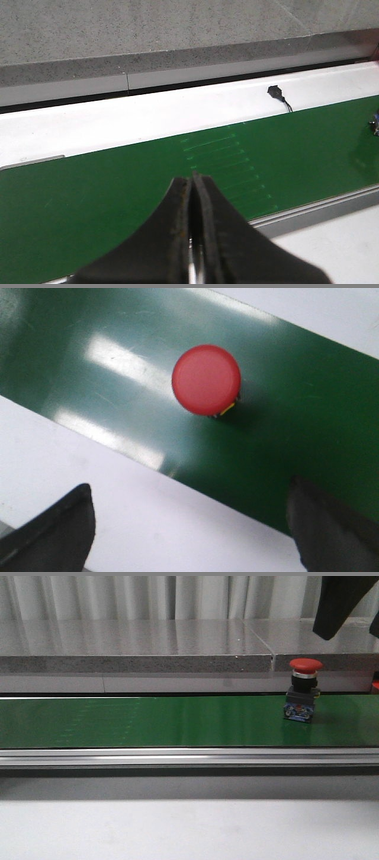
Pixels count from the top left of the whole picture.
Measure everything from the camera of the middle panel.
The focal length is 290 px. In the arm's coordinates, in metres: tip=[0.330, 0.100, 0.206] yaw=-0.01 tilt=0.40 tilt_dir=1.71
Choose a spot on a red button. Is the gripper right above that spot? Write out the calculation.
Red button: pixel (207, 380)
Where the gripper would land: (203, 467)
Offset right in the picture ≈ 0.006 m
Offset up in the picture ≈ 0.050 m
Picture right, in the arm's axes = (cos(yaw), sin(yaw)) = (cos(-0.01), sin(-0.01)) = (1.000, -0.010)
Picture up, in the arm's axes = (-sin(yaw), cos(yaw)) = (0.010, 1.000)
Move = offset right × picture right + offset up × picture up = 0.006 × (1.000, -0.010) + 0.050 × (0.010, 1.000) = (0.007, 0.050) m
Target = tip + move = (0.330, 0.100) + (0.007, 0.050) = (0.337, 0.150) m
Length of the move = √(0.007² + 0.050²) = 0.050 m
Lined up (within 0.02 m)? 0.050 ≥ 0.02, so no
